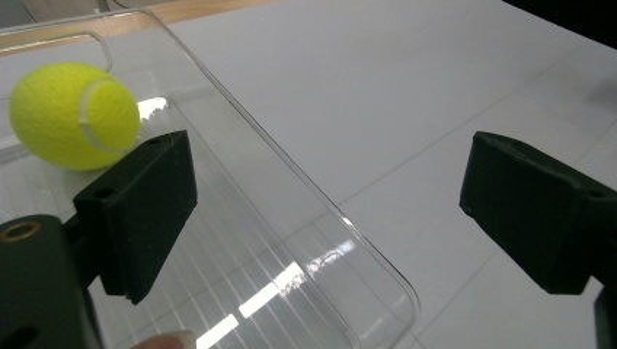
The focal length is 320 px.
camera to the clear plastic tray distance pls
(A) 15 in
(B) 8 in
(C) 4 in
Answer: B
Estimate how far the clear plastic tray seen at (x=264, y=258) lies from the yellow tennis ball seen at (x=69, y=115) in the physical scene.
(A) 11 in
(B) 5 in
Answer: B
